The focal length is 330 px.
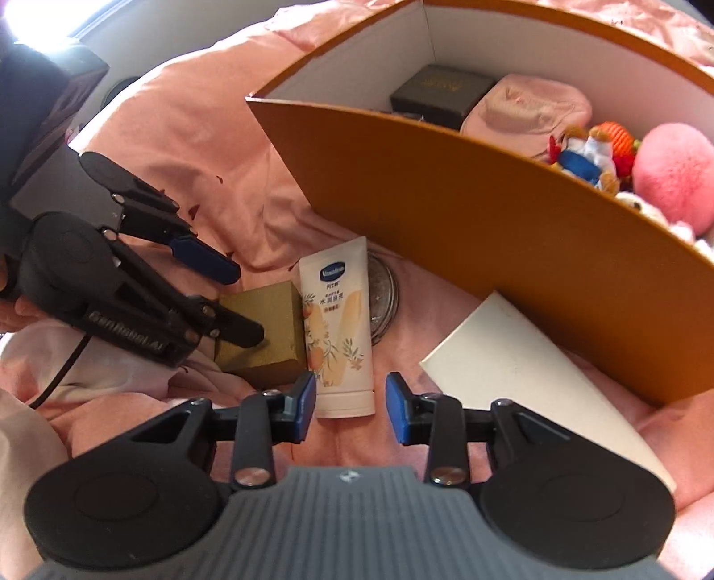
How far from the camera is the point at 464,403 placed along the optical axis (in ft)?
0.511

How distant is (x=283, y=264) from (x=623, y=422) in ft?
0.849

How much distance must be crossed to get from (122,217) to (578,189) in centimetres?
20.2

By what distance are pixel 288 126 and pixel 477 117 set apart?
15.4 centimetres

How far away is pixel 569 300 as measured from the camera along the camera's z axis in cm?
13.5

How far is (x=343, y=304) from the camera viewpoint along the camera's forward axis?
211mm

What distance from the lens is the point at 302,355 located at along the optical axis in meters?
0.206

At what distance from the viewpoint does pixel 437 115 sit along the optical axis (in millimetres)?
245

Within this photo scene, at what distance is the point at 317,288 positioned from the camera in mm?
225

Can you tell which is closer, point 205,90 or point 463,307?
point 463,307

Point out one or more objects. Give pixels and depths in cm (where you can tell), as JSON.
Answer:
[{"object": "tube", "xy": [338, 331], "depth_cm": 20.6}, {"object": "dark box", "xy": [442, 90], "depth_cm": 24.4}, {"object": "round glass lid", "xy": [383, 295]}, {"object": "large orange box", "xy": [491, 214], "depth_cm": 13.0}, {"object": "white flat box", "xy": [525, 369], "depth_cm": 14.8}, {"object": "small doll", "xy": [584, 155], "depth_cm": 15.9}]

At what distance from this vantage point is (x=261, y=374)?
205 mm

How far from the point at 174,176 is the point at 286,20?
1.048 ft

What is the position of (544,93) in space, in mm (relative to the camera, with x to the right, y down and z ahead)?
(162, -175, 206)

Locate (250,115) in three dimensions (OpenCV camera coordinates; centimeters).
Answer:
(-9.4, -17.2, 26.6)

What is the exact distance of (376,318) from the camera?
0.217 m

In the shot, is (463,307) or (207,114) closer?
(463,307)

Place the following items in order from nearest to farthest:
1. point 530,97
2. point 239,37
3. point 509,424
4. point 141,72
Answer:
point 509,424 → point 530,97 → point 239,37 → point 141,72
